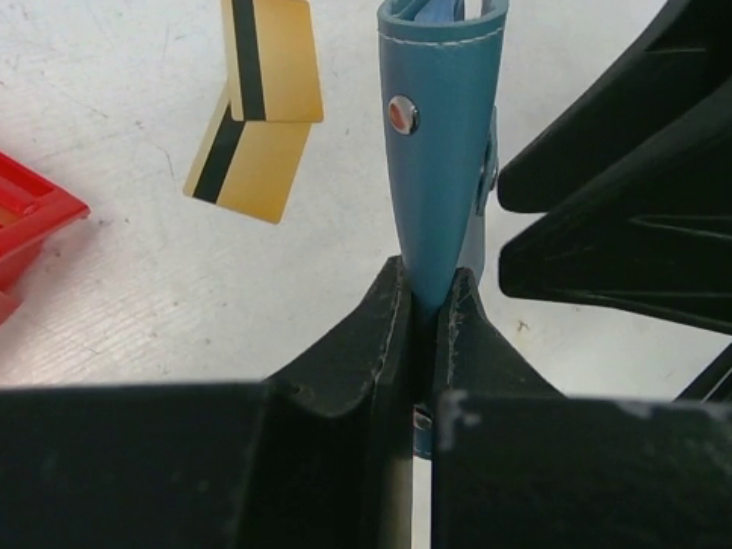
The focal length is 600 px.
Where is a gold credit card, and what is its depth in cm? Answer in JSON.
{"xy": [268, 35], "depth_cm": 36.5}
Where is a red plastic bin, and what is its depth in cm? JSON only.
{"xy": [20, 209], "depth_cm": 24.8}
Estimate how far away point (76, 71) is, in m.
0.312
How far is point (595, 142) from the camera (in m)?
0.182
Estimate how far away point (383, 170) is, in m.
0.372
